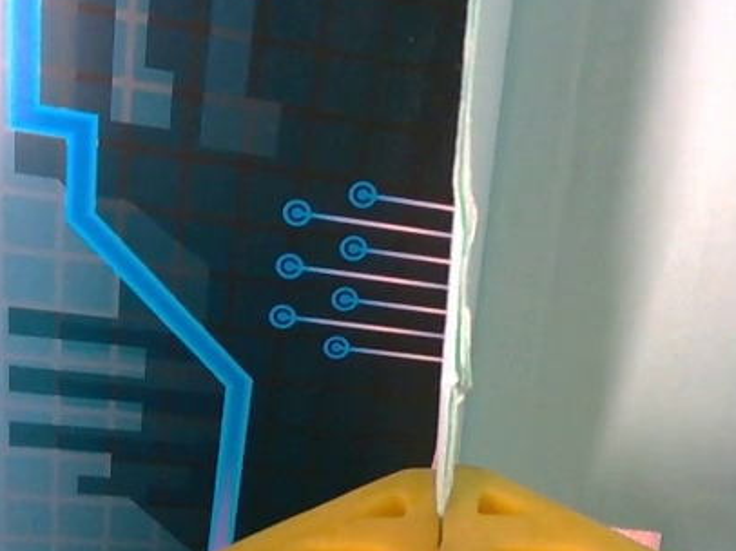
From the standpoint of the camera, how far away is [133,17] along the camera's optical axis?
40.2 cm

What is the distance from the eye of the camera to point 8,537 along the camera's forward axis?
54.1cm

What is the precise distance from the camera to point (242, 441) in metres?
0.519

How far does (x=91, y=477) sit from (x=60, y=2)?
12.67 inches

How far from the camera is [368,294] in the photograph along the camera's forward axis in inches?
18.76

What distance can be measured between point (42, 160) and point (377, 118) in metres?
0.200

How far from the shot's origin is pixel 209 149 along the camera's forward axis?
17.06 inches

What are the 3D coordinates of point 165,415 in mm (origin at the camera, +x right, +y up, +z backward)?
(-139, -97, -507)

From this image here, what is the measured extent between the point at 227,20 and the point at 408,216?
15.9 centimetres

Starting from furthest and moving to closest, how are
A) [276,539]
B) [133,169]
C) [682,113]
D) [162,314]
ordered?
[162,314] → [133,169] → [682,113] → [276,539]

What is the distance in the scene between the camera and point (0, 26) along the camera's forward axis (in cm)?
40.1

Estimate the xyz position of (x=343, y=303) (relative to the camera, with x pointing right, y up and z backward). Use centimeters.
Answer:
(-1.5, -1.9, -47.9)

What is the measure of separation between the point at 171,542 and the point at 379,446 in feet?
0.577

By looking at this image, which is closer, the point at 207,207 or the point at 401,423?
the point at 207,207

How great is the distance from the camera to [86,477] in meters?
0.525

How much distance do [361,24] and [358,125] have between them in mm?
60

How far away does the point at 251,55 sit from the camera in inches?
16.23

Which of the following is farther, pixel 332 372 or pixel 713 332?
pixel 332 372

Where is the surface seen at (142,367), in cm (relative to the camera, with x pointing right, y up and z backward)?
(-15.0, -6.1, -49.1)

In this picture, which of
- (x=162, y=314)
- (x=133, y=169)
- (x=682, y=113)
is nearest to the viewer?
(x=682, y=113)

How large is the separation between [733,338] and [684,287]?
12 mm

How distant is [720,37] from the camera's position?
0.344 feet
